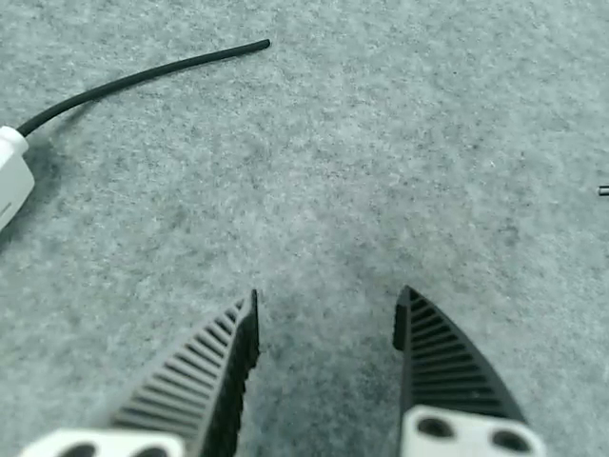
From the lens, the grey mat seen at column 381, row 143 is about 221 millimetres away.
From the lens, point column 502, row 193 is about 227 millimetres away.
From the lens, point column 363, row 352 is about 176 millimetres away.
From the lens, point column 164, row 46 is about 214 millimetres away.
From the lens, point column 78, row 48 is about 201 millimetres away.
